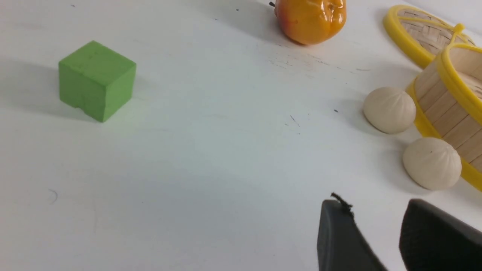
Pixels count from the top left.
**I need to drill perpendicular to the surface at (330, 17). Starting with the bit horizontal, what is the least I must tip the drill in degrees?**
37 degrees

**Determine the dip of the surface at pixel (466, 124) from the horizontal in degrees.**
84 degrees

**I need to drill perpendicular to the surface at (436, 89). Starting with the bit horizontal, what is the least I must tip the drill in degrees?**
4 degrees

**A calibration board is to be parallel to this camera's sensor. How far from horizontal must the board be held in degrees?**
47 degrees

